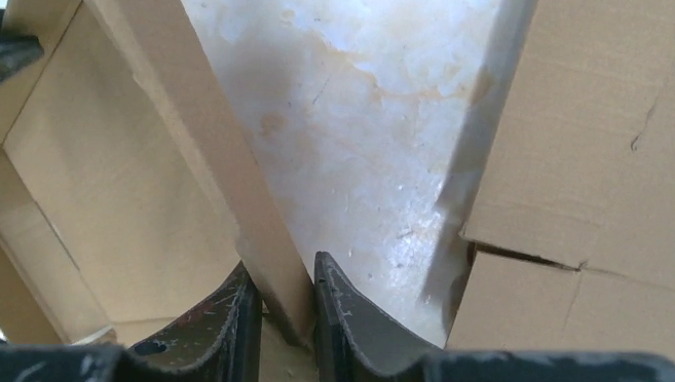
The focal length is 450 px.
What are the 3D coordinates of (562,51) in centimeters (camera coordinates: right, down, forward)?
(10.1, -6.3, 20.9)

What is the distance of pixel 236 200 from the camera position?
0.106 m

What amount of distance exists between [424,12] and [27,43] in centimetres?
18.3

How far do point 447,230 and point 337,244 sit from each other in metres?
0.063

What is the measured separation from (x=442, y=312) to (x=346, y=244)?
0.229ft

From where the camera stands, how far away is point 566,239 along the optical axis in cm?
22.0

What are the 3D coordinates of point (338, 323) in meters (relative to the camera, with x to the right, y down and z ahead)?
(0.000, 0.026, 0.086)

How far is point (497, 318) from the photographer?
228 mm

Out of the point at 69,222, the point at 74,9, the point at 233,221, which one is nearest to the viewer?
the point at 233,221

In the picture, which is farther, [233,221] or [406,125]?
[406,125]

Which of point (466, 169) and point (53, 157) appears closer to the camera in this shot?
point (53, 157)

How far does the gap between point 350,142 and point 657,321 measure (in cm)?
18.3

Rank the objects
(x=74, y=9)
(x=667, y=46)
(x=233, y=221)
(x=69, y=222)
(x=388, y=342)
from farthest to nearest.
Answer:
(x=69, y=222) > (x=667, y=46) > (x=74, y=9) > (x=233, y=221) > (x=388, y=342)

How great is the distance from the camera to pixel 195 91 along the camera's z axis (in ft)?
0.325

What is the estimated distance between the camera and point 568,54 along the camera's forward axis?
209 mm

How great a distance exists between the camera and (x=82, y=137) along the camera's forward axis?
186 mm

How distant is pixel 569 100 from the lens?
21.2 centimetres

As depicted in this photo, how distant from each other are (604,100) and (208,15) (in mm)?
201

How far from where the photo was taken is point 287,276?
0.118m

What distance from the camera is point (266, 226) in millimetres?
114

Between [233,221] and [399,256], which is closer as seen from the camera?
[233,221]

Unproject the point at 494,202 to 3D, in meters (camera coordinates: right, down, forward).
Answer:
(0.075, 0.006, 0.220)

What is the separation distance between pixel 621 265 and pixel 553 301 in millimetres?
38
